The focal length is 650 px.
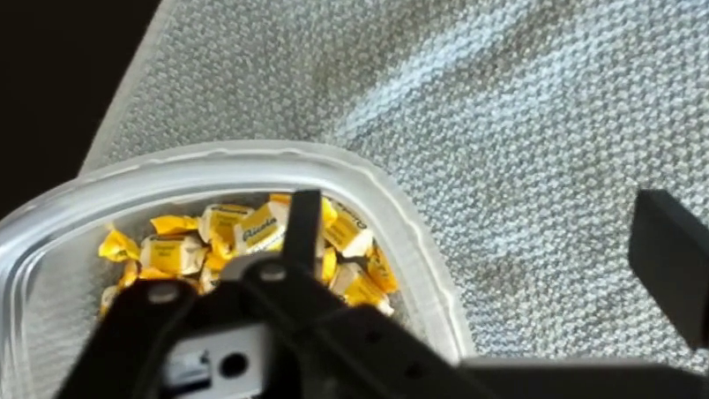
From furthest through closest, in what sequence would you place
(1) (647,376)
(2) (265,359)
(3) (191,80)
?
1. (3) (191,80)
2. (2) (265,359)
3. (1) (647,376)

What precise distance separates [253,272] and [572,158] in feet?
0.52

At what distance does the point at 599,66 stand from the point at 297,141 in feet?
0.38

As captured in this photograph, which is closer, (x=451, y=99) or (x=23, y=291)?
(x=451, y=99)

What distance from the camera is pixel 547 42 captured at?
0.23 meters

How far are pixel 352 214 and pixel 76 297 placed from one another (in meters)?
0.12

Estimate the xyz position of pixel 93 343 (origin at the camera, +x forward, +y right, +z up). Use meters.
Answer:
(0.100, -0.040, -0.022)

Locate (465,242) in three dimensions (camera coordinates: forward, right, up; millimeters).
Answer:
(251, 43, -16)

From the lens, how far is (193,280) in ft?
0.84

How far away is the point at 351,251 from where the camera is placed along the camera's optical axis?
240mm

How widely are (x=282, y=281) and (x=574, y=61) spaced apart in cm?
16.1

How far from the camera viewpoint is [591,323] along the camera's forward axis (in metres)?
0.25

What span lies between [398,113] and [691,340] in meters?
0.14

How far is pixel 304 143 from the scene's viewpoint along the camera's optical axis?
0.25 m

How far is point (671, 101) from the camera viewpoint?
0.23 metres

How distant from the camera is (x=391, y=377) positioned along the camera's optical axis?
0.283ft

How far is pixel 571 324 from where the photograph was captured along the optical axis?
0.822ft

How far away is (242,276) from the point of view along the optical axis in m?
0.12

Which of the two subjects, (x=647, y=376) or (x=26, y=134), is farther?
(x=26, y=134)

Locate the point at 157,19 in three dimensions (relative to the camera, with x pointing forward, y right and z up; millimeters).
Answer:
(256, -79, 72)

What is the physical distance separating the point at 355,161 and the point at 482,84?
56 mm

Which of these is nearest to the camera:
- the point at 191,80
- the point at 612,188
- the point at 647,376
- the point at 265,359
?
the point at 647,376
